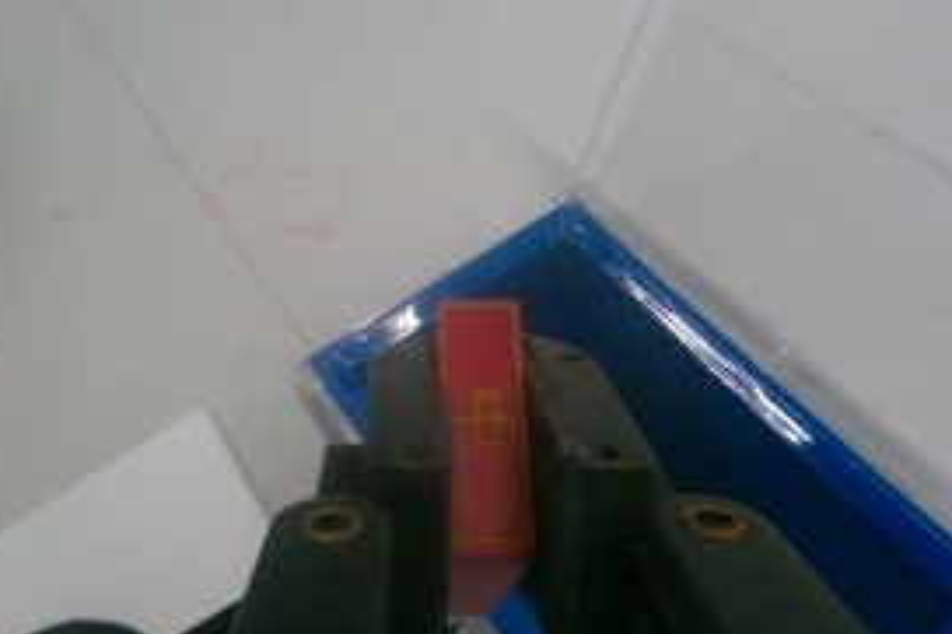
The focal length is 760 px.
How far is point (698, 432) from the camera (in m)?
0.166
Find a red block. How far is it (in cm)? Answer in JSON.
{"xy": [477, 327], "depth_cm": 10.6}
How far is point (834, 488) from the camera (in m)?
0.156
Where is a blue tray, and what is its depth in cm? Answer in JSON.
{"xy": [747, 450], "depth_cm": 16.3}
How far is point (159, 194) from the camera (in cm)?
25.0
